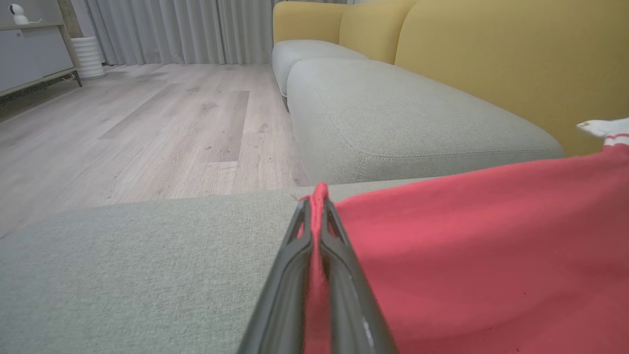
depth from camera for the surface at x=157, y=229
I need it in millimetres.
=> 222 mm
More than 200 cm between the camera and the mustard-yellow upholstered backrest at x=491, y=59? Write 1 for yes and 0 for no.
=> 0
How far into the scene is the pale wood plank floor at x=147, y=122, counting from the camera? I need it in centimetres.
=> 136.8 cm
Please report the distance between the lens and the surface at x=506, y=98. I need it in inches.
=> 28.4 in
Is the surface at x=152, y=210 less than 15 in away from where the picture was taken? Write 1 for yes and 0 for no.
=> 1
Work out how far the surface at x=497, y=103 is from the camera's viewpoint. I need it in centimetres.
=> 75.7 cm
